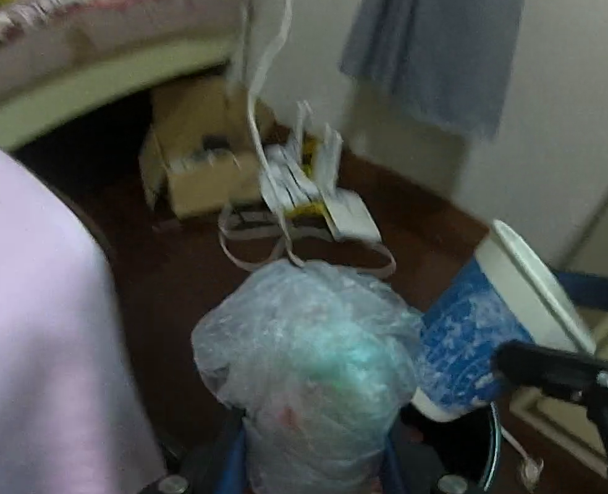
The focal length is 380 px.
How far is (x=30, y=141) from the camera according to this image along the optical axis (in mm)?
611

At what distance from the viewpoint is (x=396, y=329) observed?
11.4 centimetres

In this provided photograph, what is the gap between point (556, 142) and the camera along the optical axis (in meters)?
0.62

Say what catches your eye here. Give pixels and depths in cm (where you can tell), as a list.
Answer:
- cardboard box (198, 156)
- crumpled clear plastic bag (309, 366)
- grey cloth (438, 8): 48.0 cm

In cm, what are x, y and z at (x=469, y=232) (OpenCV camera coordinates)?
(38.5, -4.6, 83.0)

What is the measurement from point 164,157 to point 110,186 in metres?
0.16

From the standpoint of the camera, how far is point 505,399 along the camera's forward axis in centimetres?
56.4

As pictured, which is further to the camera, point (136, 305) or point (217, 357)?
point (136, 305)

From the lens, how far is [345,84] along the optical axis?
85.3cm

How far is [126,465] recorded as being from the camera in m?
0.15

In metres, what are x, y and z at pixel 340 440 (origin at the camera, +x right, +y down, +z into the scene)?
(0.009, 0.049, 0.088)

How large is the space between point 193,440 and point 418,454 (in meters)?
0.48

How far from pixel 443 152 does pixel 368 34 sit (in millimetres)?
332

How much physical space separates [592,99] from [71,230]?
0.80 meters

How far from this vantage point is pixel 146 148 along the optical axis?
0.89 metres

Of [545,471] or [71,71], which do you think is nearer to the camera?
[545,471]

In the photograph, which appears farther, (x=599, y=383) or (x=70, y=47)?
(x=70, y=47)

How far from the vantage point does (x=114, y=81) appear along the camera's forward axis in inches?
25.64
